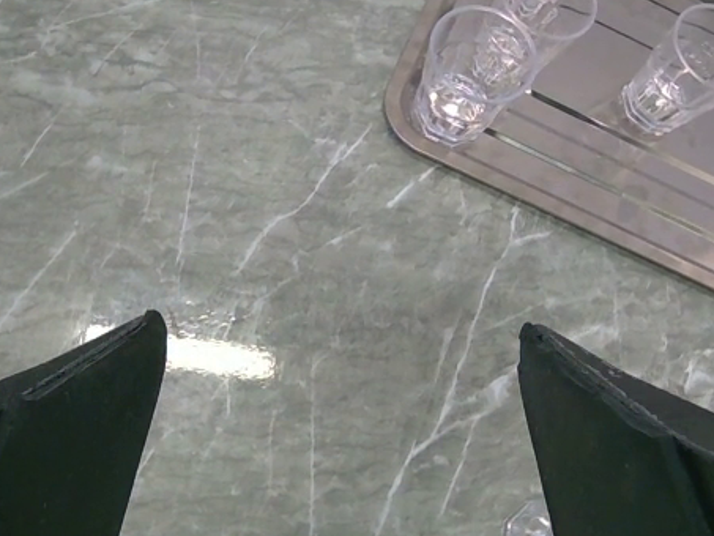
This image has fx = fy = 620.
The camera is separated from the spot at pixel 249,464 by 0.336 meters.
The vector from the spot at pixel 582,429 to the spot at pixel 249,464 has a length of 0.262 meters.
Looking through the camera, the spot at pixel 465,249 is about 0.392 meters away.
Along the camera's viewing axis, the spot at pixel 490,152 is 0.413 meters out.
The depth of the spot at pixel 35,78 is 0.373 meters.
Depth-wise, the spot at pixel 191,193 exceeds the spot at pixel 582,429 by 0.266 meters.
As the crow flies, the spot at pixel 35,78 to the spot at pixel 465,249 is 0.285 meters.
